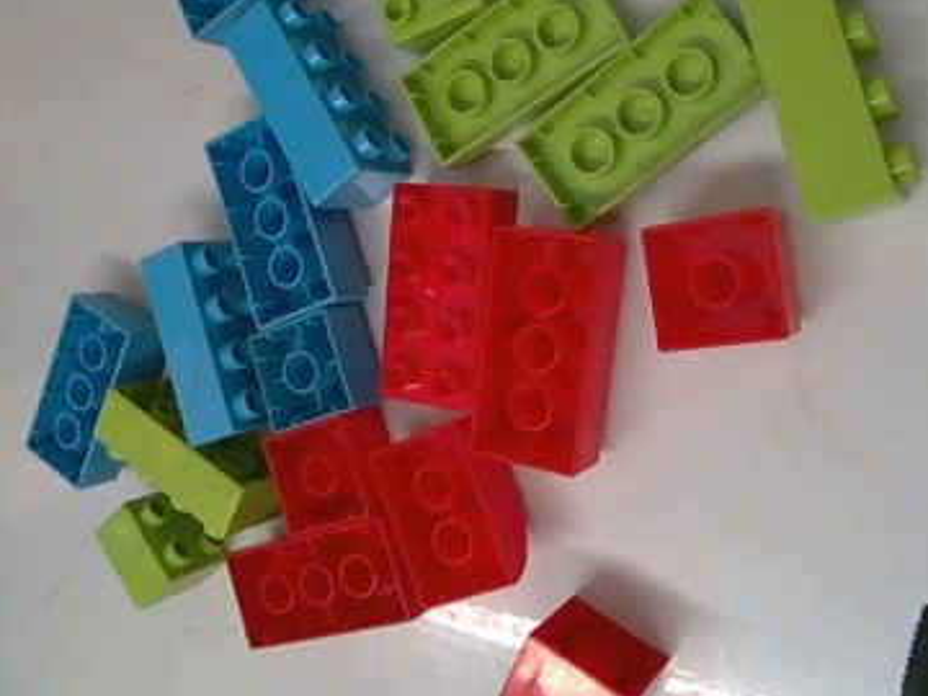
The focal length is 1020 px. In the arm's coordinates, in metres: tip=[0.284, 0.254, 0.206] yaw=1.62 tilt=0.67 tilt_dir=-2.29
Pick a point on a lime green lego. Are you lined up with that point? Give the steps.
Lime green lego: at (808, 27)
Where the gripper would land if lowered vertically: (784, 405)
Offset right in the image ~ 0.009 m
Offset up in the image ~ 0.090 m
Image right, in the arm's axes = (cos(yaw), sin(yaw)) = (cos(1.62), sin(1.62)) = (-0.049, 0.999)
Image up, in the arm's axes = (-sin(yaw), cos(yaw)) = (-0.999, -0.049)
Move = offset right * image right + offset up * image up = 0.009 * (-0.049, 0.999) + 0.090 * (-0.999, -0.049) = (-0.090, 0.005) m
Goal = tip + move = (0.284, 0.254) + (-0.090, 0.005) = (0.194, 0.259) m
Distance to move = sqrt((-0.090)**2 + 0.005**2) = 0.090 m
Lined up (within 0.02 m)? 0.090 >= 0.02, so no
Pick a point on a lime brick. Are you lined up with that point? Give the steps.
Lime brick: at (686, 78)
Where the gripper would land if lowered vertically: (784, 405)
Offset right in the image ~ -0.024 m
Offset up in the image ~ 0.084 m
Image right, in the arm's axes = (cos(yaw), sin(yaw)) = (cos(1.62), sin(1.62)) = (-0.049, 0.999)
Image up, in the arm's axes = (-sin(yaw), cos(yaw)) = (-0.999, -0.049)
Move = offset right * image right + offset up * image up = -0.024 * (-0.049, 0.999) + 0.084 * (-0.999, -0.049) = (-0.083, -0.028) m
Goal = tip + move = (0.284, 0.254) + (-0.083, -0.028) = (0.201, 0.226) m
Distance to move = sqrt((-0.083)**2 + (-0.028)**2) = 0.088 m
Lined up (within 0.02 m)? 0.088 >= 0.02, so no
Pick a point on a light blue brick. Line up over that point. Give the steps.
Light blue brick: at (349, 158)
Where the gripper would land if lowered vertically: (784, 405)
Offset right in the image ~ -0.114 m
Offset up in the image ~ 0.066 m
Image right, in the arm's axes = (cos(yaw), sin(yaw)) = (cos(1.62), sin(1.62)) = (-0.049, 0.999)
Image up, in the arm's axes = (-sin(yaw), cos(yaw)) = (-0.999, -0.049)
Move = offset right * image right + offset up * image up = -0.114 * (-0.049, 0.999) + 0.066 * (-0.999, -0.049) = (-0.060, -0.117) m
Goal = tip + move = (0.284, 0.254) + (-0.060, -0.117) = (0.224, 0.137) m
Distance to move = sqrt((-0.060)**2 + (-0.117)**2) = 0.131 m
Lined up before moving (within 0.02 m)? 0.131 >= 0.02, so no
